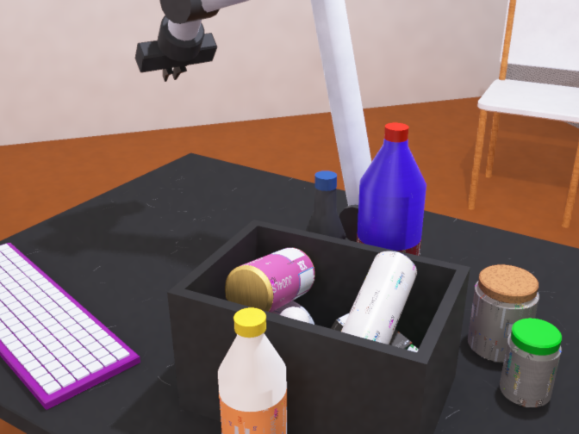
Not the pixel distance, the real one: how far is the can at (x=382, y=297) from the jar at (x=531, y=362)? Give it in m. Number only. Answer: 0.215
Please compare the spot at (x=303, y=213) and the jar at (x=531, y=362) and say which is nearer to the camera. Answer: jar at (x=531, y=362)
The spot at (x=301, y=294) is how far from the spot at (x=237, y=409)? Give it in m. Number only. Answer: 0.237
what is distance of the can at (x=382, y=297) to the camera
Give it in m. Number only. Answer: 0.706
